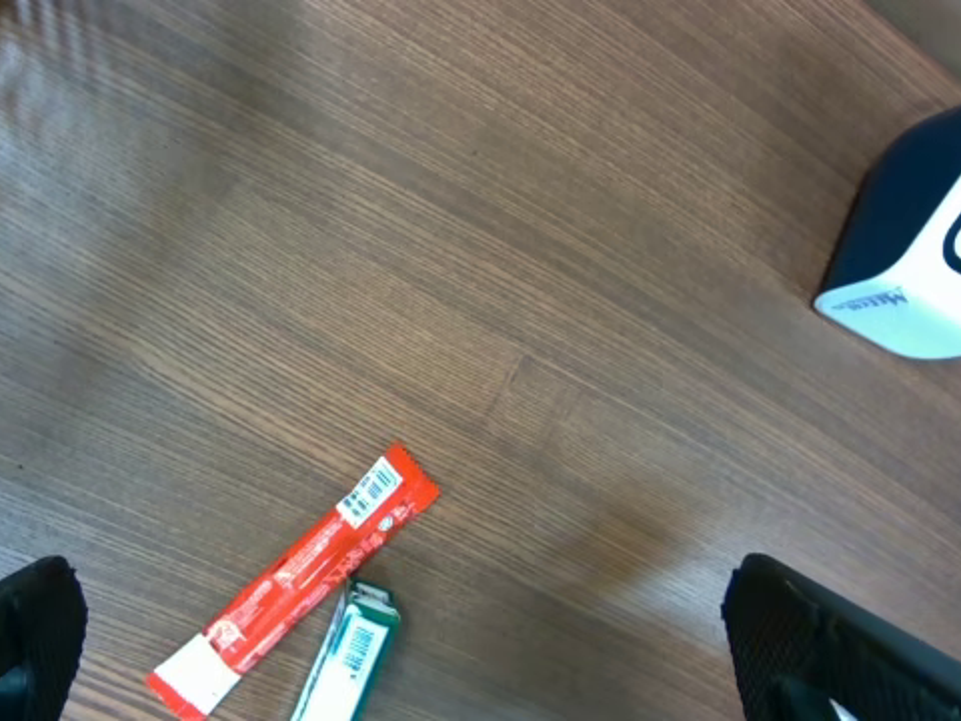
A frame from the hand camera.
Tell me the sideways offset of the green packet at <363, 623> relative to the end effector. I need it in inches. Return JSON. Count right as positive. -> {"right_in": -0.7}
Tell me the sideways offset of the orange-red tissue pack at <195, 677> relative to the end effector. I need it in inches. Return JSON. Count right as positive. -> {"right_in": -3.8}
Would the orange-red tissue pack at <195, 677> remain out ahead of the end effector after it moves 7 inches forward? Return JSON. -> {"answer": false}
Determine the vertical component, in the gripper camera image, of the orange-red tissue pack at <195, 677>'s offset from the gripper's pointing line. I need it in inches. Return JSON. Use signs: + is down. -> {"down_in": 7.4}
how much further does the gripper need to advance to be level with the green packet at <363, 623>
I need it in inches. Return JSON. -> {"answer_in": 5.2}
